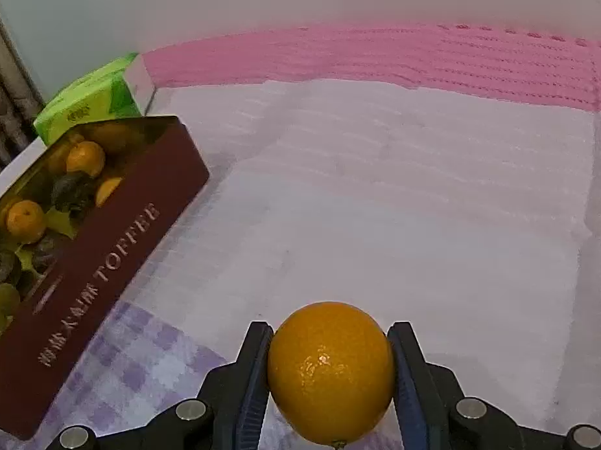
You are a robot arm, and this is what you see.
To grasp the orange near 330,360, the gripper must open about 3.4 centimeters.
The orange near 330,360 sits 9.5 centimeters from the camera.
